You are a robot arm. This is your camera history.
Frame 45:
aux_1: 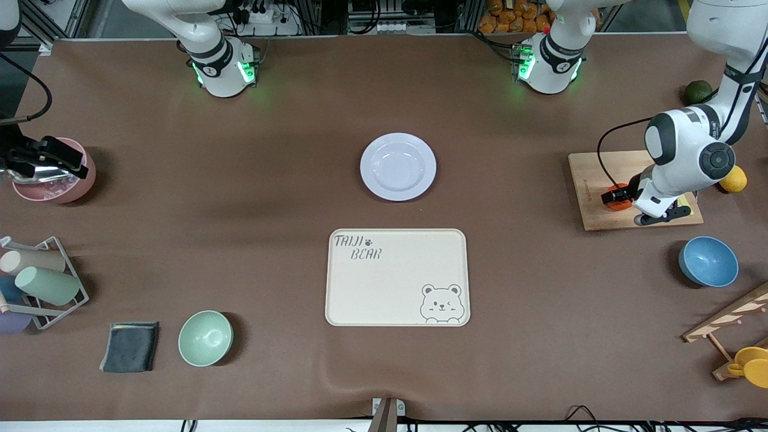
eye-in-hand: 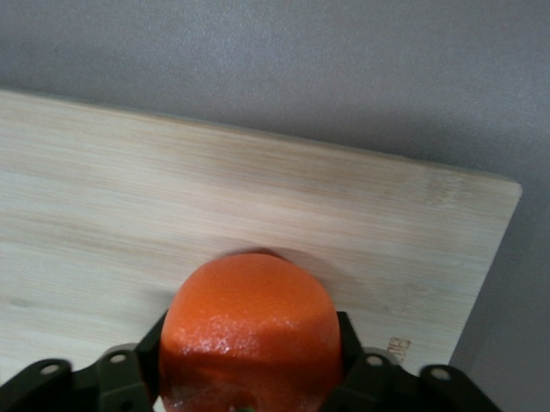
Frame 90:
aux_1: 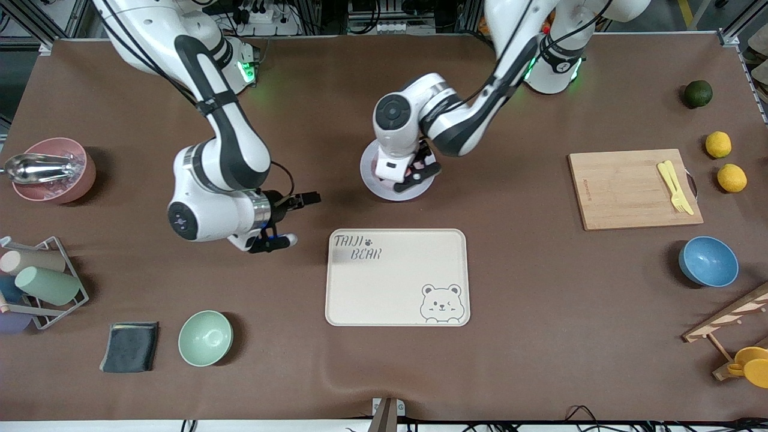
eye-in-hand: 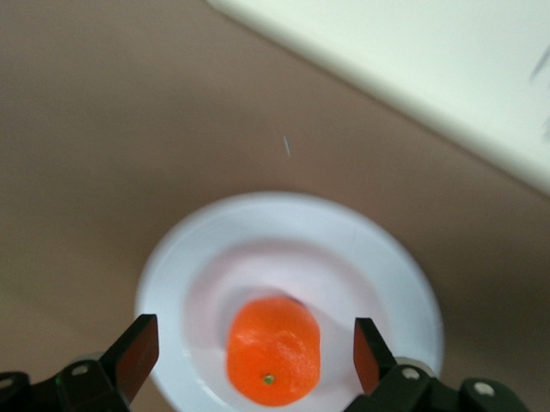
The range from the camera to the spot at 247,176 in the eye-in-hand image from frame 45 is 143mm.
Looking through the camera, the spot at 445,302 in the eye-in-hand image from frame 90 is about 242mm away.
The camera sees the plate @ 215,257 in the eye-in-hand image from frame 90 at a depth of 243mm.
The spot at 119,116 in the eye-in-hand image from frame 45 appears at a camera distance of 141mm.
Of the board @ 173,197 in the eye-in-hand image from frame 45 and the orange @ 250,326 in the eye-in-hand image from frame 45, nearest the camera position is the orange.
